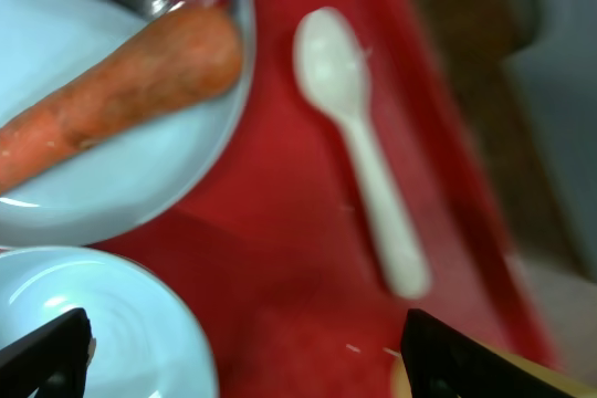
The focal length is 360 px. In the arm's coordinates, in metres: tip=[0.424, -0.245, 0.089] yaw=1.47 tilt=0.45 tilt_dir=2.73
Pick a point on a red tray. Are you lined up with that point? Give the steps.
Red tray: pixel (260, 250)
Where the gripper would land: (222, 260)
Gap right in the image ≈ 0.020 m
Gap up in the image ≈ 0.005 m
Image right, in the arm's axes = (cos(yaw), sin(yaw)) = (cos(1.47), sin(1.47)) = (0.101, 0.995)
Image up, in the arm's axes = (-sin(yaw), cos(yaw)) = (-0.995, 0.101)
Move = gap right × image right + gap up × image up = 0.020 × (0.101, 0.995) + 0.005 × (-0.995, 0.101) = (-0.003, 0.020) m
Target = tip + move = (0.424, -0.245) + (-0.003, 0.020) = (0.421, -0.225) m
Length of the move = √((-0.003)² + 0.020²) = 0.02022 m
Lined up (within 0.02 m)? 0.02022 ≥ 0.02, so no
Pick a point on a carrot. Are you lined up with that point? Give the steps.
Carrot: pixel (174, 66)
Where the gripper would land: (222, 260)
Gap right in the image ≈ -0.021 m
Gap up in the image ≈ 0.083 m
Image right, in the arm's axes = (cos(yaw), sin(yaw)) = (cos(1.47), sin(1.47)) = (0.101, 0.995)
Image up, in the arm's axes = (-sin(yaw), cos(yaw)) = (-0.995, 0.101)
Move = gap right × image right + gap up × image up = -0.021 × (0.101, 0.995) + 0.083 × (-0.995, 0.101) = (-0.085, -0.013) m
Target = tip + move = (0.424, -0.245) + (-0.085, -0.013) = (0.339, -0.258) m
Length of the move = √((-0.085)² + (-0.013)²) = 0.086 m
Lined up (within 0.02 m)? 0.086 ≥ 0.02, so no
